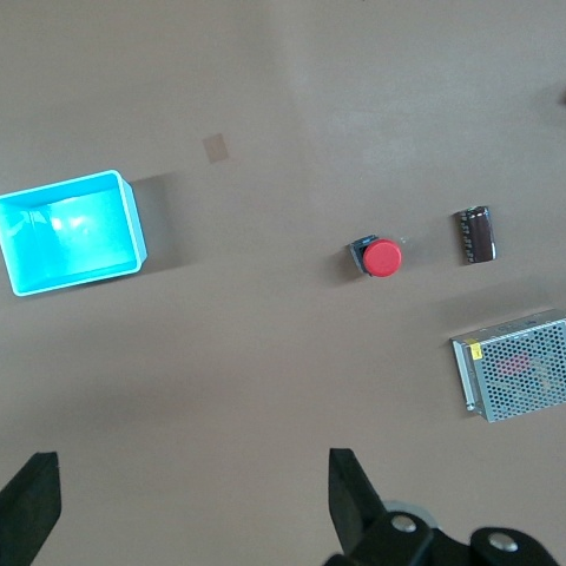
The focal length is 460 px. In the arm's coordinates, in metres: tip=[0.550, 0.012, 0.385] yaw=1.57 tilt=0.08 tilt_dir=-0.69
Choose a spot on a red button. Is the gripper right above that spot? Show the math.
Red button: pixel (382, 256)
Going straight down, the gripper lands at: (234, 289)
Error right in the image ≈ 0.154 m
Error up in the image ≈ 0.044 m
Image right, in the arm's axes = (cos(yaw), sin(yaw)) = (cos(1.57), sin(1.57)) = (0.001, 1.000)
Image up, in the arm's axes = (-sin(yaw), cos(yaw)) = (-1.000, 0.001)
Move = error right * image right + error up * image up = 0.154 * (0.001, 1.000) + 0.044 * (-1.000, 0.001) = (-0.044, 0.154) m
Target = tip + move = (0.550, 0.012) + (-0.044, 0.154) = (0.506, 0.166) m
Distance to move = sqrt((-0.044)^2 + 0.154^2) = 0.160 m
Lined up (within 0.02 m)? 0.160 >= 0.02, so no
